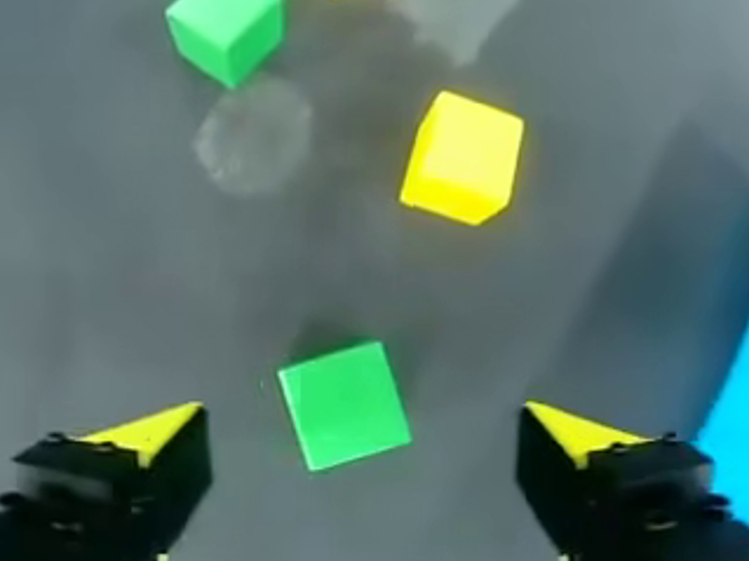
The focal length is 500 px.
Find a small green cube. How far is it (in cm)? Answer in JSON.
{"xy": [346, 404], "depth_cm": 12.4}
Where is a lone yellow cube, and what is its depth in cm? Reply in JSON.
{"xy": [463, 156], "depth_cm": 14.9}
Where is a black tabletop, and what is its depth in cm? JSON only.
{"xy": [15, 231], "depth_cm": 14.9}
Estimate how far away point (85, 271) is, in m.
0.15
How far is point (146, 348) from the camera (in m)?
0.15
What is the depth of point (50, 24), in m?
0.17
